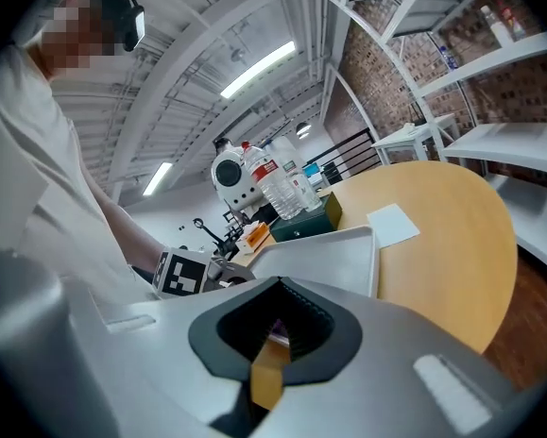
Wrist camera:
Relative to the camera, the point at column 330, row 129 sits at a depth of 13.7 feet.
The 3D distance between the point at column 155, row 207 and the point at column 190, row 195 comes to 3.9 feet.
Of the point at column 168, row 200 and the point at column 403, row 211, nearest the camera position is the point at column 403, row 211.
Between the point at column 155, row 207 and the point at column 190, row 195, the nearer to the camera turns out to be the point at column 155, row 207.
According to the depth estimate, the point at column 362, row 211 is 1.3 feet from the camera.
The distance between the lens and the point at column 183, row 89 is 4.8 feet.
